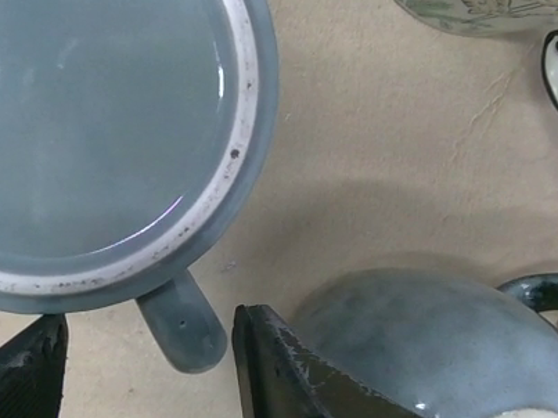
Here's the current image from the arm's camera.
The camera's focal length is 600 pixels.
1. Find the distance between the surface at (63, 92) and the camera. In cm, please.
12.0 cm
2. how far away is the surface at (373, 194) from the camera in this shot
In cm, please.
23.6 cm
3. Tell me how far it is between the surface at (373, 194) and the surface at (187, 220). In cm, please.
12.1 cm
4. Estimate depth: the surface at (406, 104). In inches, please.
9.2 in
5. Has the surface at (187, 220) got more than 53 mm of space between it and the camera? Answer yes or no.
Yes
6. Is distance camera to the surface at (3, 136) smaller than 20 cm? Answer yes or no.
Yes
